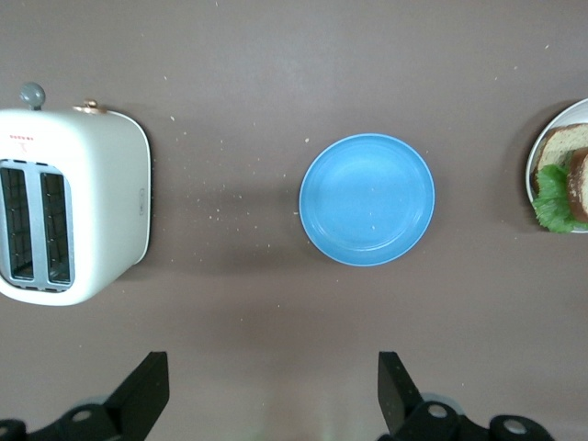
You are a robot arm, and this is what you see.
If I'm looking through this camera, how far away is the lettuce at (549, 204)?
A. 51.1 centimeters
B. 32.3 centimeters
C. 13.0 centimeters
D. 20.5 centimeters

A

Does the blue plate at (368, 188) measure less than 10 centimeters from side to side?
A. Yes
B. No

B

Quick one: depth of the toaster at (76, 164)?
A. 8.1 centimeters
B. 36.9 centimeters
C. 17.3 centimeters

B

